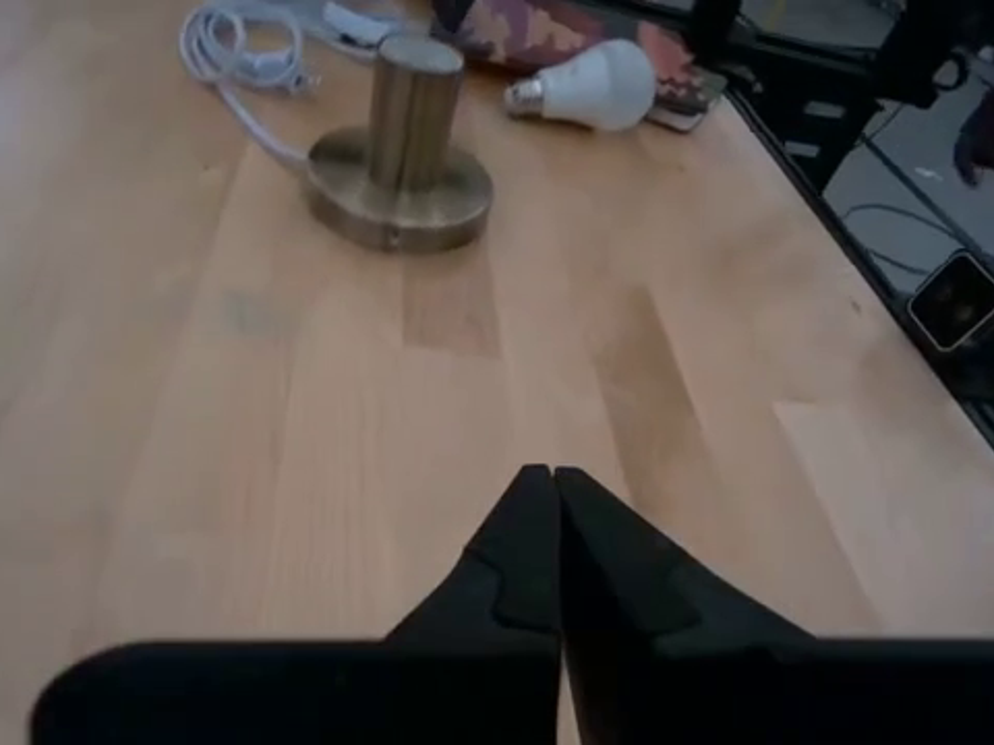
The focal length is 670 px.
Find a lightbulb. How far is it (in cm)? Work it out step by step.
Position in the image: (593, 92)
Edges: (516, 84), (655, 84)
Apparent span = 655 - 516 = 139 px
True span ~ 9.3 cm
Depth = focal length * true span / apparent span = 670 * 9.3 / 139 = 44.8 cm
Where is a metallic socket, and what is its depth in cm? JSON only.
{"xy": [398, 193], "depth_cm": 33.1}
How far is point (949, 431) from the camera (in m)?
0.33
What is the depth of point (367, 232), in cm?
32.0
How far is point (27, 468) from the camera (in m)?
0.20
